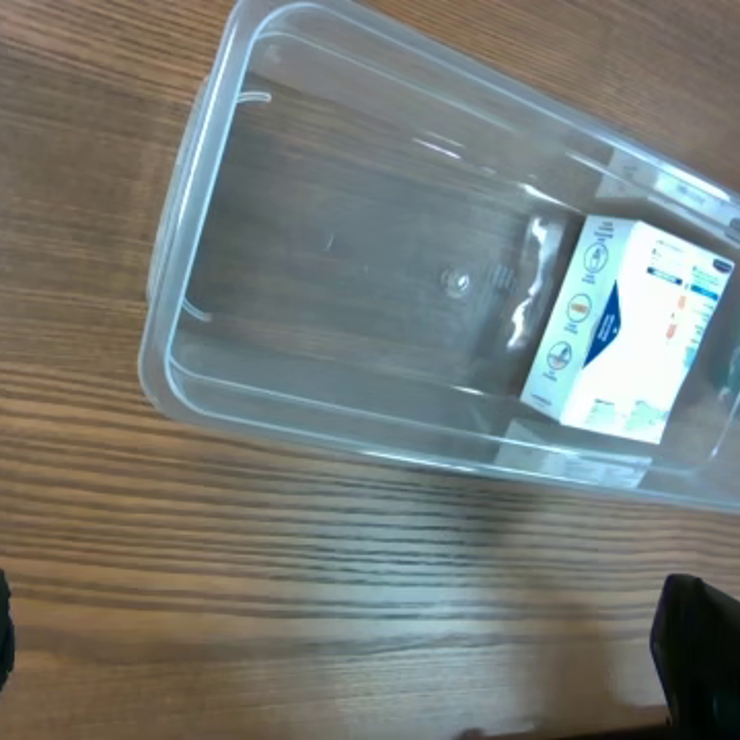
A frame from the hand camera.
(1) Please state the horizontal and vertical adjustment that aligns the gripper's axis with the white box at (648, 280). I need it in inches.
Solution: 6.1 to the right / 1.3 down
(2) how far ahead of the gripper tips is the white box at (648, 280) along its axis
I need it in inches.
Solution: 9.6
